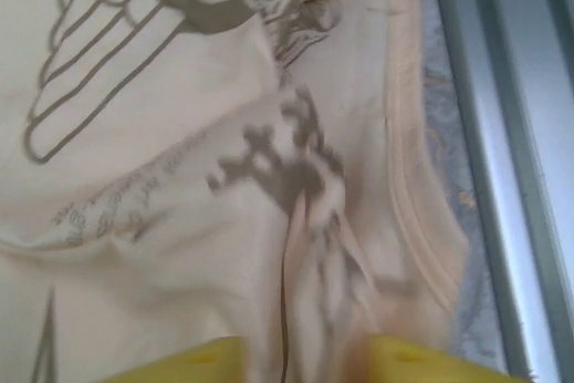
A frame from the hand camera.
<question>hmm, the cloth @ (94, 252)... left of my hand or right?</question>
<answer>Left.</answer>
<question>How far does the TCP still need to travel forward to reach the level of the cloth in cm?</question>
<answer>3.8 cm.</answer>
